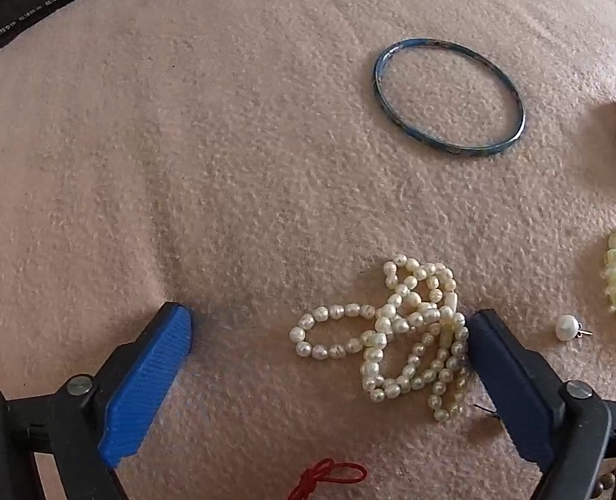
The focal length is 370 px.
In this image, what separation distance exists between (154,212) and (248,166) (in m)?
0.037

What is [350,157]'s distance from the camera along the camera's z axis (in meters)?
0.127

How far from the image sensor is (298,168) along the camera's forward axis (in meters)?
0.125

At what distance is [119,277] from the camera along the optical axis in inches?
4.38

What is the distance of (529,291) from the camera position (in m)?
0.109

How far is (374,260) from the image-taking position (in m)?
0.114

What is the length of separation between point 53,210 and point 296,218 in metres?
0.097

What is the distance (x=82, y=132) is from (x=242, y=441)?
0.136 meters

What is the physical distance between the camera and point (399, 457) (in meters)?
0.092

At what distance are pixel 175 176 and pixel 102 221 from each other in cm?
3.2

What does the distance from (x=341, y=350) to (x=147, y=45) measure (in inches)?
6.52

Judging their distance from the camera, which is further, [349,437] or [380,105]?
[380,105]

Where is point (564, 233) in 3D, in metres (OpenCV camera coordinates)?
(0.097, -0.004, 0.116)

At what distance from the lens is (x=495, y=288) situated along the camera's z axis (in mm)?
109

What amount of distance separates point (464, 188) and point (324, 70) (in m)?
0.076

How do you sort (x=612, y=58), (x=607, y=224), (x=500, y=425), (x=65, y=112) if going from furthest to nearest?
(x=612, y=58) > (x=65, y=112) > (x=607, y=224) > (x=500, y=425)

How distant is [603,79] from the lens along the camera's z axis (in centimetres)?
14.9

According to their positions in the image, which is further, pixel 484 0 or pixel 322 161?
pixel 484 0

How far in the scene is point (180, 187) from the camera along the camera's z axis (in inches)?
4.83

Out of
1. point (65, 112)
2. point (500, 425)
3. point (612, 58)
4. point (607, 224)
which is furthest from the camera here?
point (612, 58)

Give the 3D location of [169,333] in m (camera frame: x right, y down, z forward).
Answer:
(-0.037, 0.023, 0.093)

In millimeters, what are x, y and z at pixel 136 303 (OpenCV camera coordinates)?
(-54, 18, 108)
